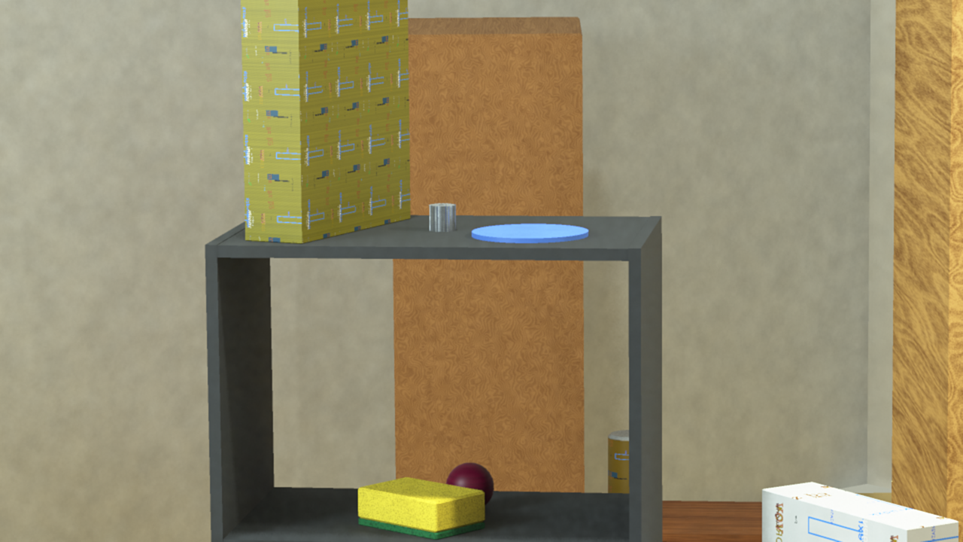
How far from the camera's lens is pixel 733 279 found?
7.077 metres

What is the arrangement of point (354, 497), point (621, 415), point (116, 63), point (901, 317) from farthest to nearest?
point (621, 415)
point (116, 63)
point (901, 317)
point (354, 497)

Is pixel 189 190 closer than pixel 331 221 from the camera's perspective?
No

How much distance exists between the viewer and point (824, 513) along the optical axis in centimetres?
270.1

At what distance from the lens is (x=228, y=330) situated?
2.762 m

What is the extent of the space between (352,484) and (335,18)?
378.6cm

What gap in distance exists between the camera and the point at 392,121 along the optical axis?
284.6 cm

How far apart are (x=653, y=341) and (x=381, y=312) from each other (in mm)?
3690

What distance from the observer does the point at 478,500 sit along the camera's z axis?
9.092 ft

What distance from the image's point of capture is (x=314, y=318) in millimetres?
6375

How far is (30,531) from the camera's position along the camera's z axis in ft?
19.734

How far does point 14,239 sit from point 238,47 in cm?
60.2

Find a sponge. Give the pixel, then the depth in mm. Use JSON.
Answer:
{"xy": [421, 508], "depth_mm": 2745}

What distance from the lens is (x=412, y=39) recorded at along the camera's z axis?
5564 millimetres

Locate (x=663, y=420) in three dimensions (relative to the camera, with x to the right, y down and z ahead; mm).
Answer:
(393, 323, 6988)

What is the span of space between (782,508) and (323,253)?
0.448m

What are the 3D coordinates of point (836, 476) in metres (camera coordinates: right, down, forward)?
(0.807, 0.468, 7.339)

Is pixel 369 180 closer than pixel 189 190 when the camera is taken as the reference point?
Yes
